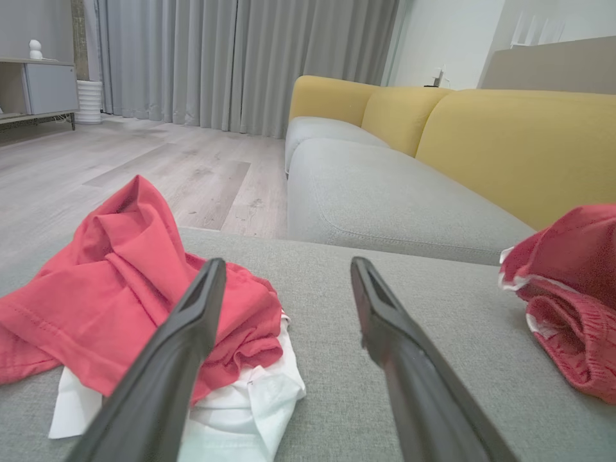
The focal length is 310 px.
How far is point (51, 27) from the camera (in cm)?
244.6
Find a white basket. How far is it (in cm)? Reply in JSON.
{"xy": [89, 88], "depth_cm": 263.8}
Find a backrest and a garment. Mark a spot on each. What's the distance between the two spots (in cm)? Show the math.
Backrest: pixel (554, 151), depth ≈ 76.7 cm
Garment: pixel (608, 292), depth ≈ 24.8 cm
Offset across the image ≈ 48.9 cm
Depth offset = 76.7 - 24.8 = 51.9 cm
Straight-line distance = √(offset across the image² + depth offset²) = √(48.9² + 51.9²) = 71.3 cm
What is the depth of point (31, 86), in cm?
195.6
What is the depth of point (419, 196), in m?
0.737
